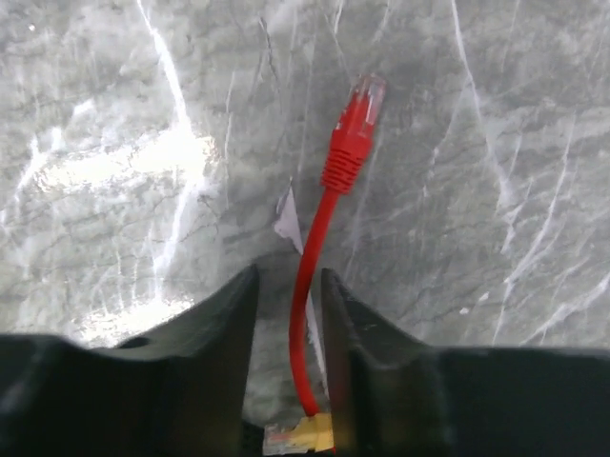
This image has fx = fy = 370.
- the spot at (533, 340) depth value: 17.8 cm
- the spot at (259, 82) z-depth: 13.7 cm
- lens-to-spot at (450, 104) distance: 14.8 cm
- distance camera to the spot at (303, 35): 13.5 cm
